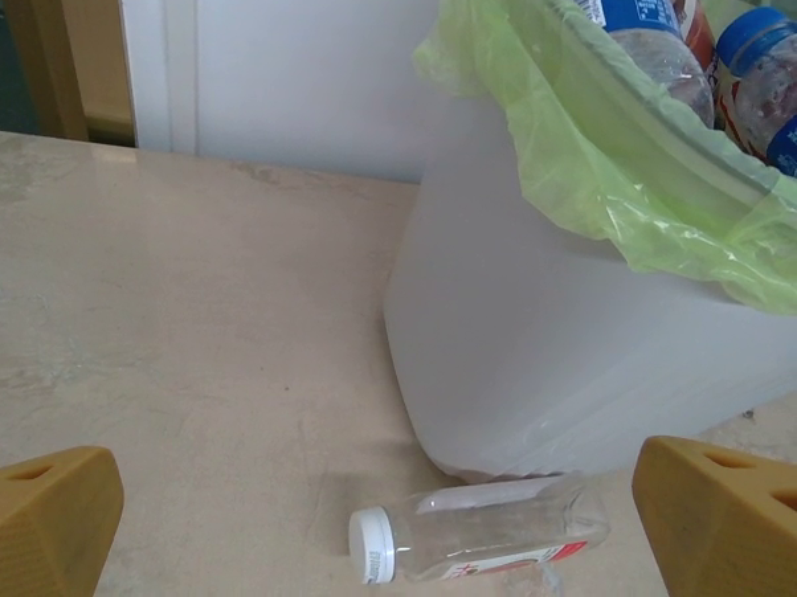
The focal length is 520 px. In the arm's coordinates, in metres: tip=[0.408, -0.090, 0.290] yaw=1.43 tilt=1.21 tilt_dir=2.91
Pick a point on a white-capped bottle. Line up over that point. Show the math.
White-capped bottle: pixel (448, 534)
Spot straight below the gripper: below the picture
Offset right in the picture ≈ 0.101 m
Offset up in the picture ≈ 0.056 m
Picture right, in the arm's axes = (cos(yaw), sin(yaw)) = (cos(1.43), sin(1.43)) = (0.140, 0.990)
Picture up, in the arm's axes = (-sin(yaw), cos(yaw)) = (-0.990, 0.140)
Move = offset right × picture right + offset up × picture up = 0.101 × (0.140, 0.990) + 0.056 × (-0.990, 0.140) = (-0.041, 0.108) m
Target = tip + move = (0.408, -0.090) + (-0.041, 0.108) = (0.367, 0.018) m
Length of the move = √((-0.041)² + 0.108²) = 0.116 m
Lined up before the move (within 0.02 m)? 0.116 ≥ 0.02, so no
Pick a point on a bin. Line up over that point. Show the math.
Bin: pixel (542, 355)
Spot straight below the gripper: below the picture
Offset right in the picture ≈ 0.102 m
Offset up in the picture ≈ 0.096 m
Picture right, in the arm's axes = (cos(yaw), sin(yaw)) = (cos(1.43), sin(1.43)) = (0.140, 0.990)
Picture up, in the arm's axes = (-sin(yaw), cos(yaw)) = (-0.990, 0.140)
Move = offset right × picture right + offset up × picture up = 0.102 × (0.140, 0.990) + 0.096 × (-0.990, 0.140) = (-0.081, 0.114) m
Target = tip + move = (0.408, -0.090) + (-0.081, 0.114) = (0.327, 0.024) m
Length of the move = √((-0.081)² + 0.114²) = 0.140 m
Lined up before the move (within 0.02 m)? 0.140 ≥ 0.02, so no
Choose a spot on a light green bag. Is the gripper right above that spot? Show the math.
Light green bag: pixel (618, 163)
Spot straight below the gripper: below the picture
Offset right in the picture ≈ 0.075 m
Offset up in the picture ≈ 0.097 m
Picture right, in the arm's axes = (cos(yaw), sin(yaw)) = (cos(1.43), sin(1.43)) = (0.140, 0.990)
Picture up, in the arm's axes = (-sin(yaw), cos(yaw)) = (-0.990, 0.140)
Move = offset right × picture right + offset up × picture up = 0.075 × (0.140, 0.990) + 0.097 × (-0.990, 0.140) = (-0.086, 0.088) m
Target = tip + move = (0.408, -0.090) + (-0.086, 0.088) = (0.322, -0.002) m
Length of the move = √((-0.086)² + 0.088²) = 0.123 m
Lined up (within 0.02 m)? 0.123 ≥ 0.02, so no
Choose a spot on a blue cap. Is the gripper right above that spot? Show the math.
Blue cap: pixel (763, 17)
Spot straight below the gripper: below the picture
Offset right in the picture ≈ 0.182 m
Offset up in the picture ≈ 0.223 m
Picture right, in the arm's axes = (cos(yaw), sin(yaw)) = (cos(1.43), sin(1.43)) = (0.140, 0.990)
Picture up, in the arm's axes = (-sin(yaw), cos(yaw)) = (-0.990, 0.140)
Move = offset right × picture right + offset up × picture up = 0.182 × (0.140, 0.990) + 0.223 × (-0.990, 0.140) = (-0.195, 0.211) m
Target = tip + move = (0.408, -0.090) + (-0.195, 0.211) = (0.213, 0.121) m
Length of the move = √((-0.195)² + 0.211²) = 0.287 m
Lined up (within 0.02 m)? 0.287 ≥ 0.02, so no
